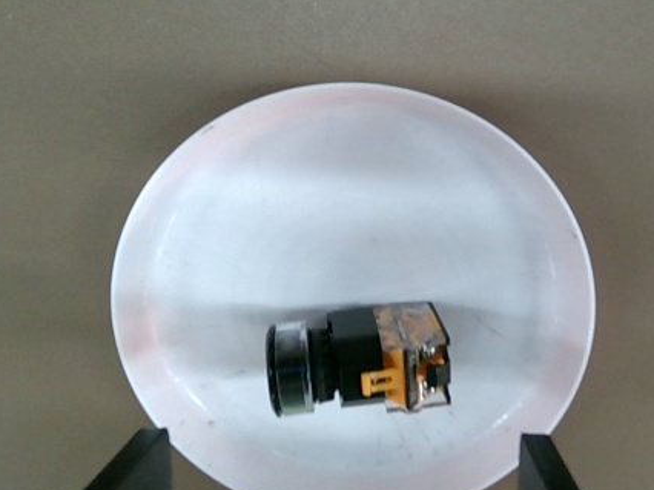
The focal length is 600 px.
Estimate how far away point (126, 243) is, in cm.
22.1
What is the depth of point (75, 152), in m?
0.23
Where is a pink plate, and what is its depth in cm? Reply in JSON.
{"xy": [355, 168], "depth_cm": 22.7}
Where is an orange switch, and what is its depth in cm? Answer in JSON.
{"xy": [355, 364], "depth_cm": 21.3}
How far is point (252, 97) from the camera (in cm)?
22.3
